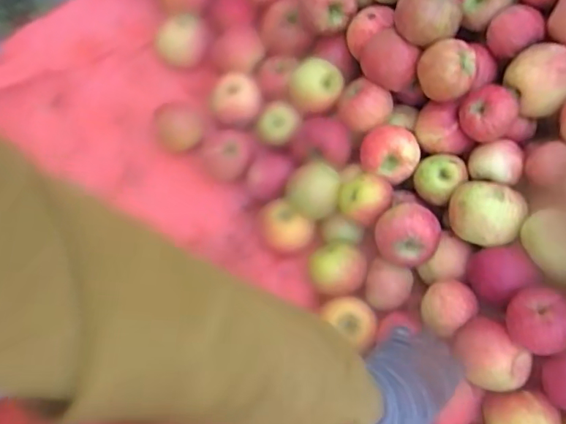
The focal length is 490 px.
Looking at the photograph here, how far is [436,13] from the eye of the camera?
58.1 centimetres

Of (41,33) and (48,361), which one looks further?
(41,33)

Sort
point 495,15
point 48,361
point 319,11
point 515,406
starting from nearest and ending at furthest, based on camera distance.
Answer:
point 48,361
point 515,406
point 495,15
point 319,11

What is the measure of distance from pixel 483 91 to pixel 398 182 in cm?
14.8

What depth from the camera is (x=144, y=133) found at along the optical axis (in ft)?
2.526

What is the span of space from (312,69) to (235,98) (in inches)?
4.62

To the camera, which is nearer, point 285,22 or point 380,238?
point 380,238

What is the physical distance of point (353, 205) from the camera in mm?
614

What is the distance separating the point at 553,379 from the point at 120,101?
67.6cm

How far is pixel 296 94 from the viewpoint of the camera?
71.2cm

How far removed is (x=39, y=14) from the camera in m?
0.727

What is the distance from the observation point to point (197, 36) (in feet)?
2.399

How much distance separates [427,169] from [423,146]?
4.0 centimetres

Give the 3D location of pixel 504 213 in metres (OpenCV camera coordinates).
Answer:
(0.243, 0.001, 0.540)

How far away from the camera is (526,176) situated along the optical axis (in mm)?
579

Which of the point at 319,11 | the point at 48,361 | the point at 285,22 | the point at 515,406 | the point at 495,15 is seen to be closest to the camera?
the point at 48,361

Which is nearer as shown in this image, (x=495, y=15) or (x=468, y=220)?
(x=468, y=220)

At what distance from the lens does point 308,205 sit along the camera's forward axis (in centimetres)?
64.7

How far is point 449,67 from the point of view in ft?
1.894

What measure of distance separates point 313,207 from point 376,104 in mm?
161

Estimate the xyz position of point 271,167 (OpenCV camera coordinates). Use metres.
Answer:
(-0.016, -0.062, 0.682)

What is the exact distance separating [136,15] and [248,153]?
305 mm

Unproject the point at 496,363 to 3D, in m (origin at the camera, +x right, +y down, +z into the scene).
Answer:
(0.222, 0.158, 0.511)
